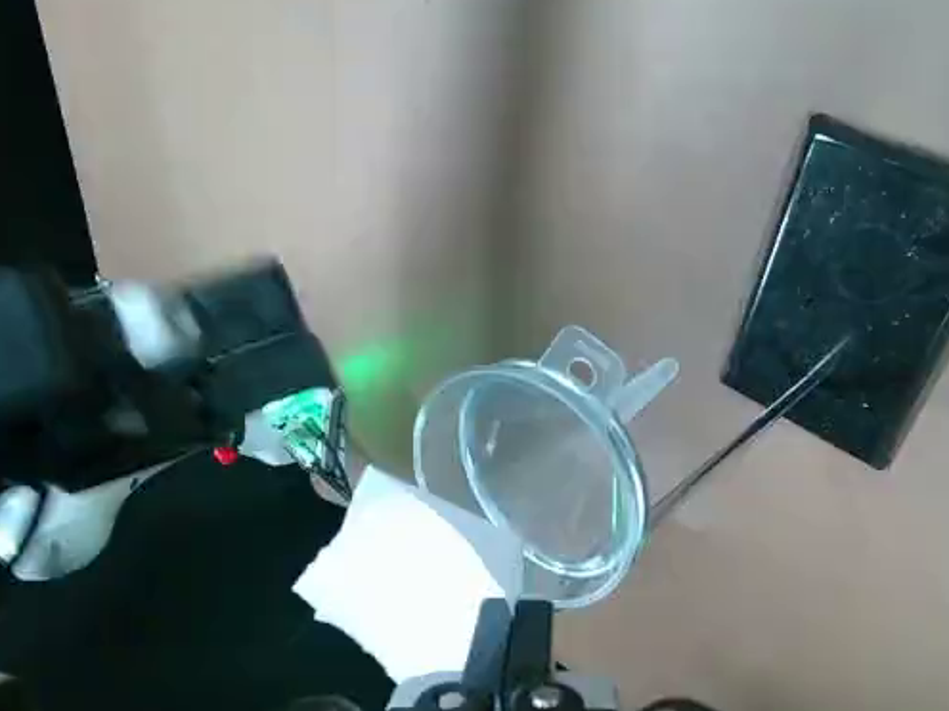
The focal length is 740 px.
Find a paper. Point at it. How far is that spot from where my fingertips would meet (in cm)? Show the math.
Where the fingertips would meet: at (520, 633), depth ≈ 15.6 cm
Paper: at (398, 580), depth ≈ 17.4 cm
Forward = object depth - fingertip depth = 17.4 - 15.6 = 1.8 cm
Right of the fingertips ≈ -3.0 cm
Down from the fingertips ≈ -0.6 cm
Total distance = √(forward² + right² + down²) = √(1.8² + (-3.0)² + (-0.6)²) = 3.5 cm
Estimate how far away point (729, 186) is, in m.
0.520
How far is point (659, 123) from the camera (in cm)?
53.7
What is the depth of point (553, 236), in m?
0.640
